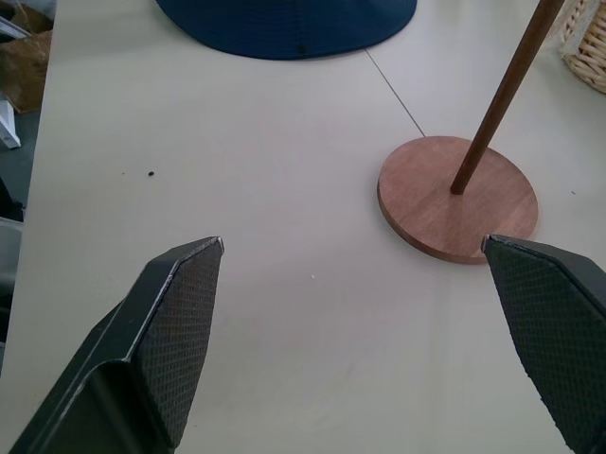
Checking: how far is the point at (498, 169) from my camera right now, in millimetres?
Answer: 348 mm
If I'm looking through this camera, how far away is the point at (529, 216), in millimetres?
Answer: 317 mm
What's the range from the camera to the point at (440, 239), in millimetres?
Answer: 305 mm
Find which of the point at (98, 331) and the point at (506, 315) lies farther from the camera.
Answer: the point at (506, 315)
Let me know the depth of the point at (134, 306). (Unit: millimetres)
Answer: 64 mm
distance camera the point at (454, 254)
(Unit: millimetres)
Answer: 296 mm
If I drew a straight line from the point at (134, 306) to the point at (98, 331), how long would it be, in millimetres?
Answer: 7 mm
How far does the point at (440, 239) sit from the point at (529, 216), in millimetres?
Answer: 86 mm
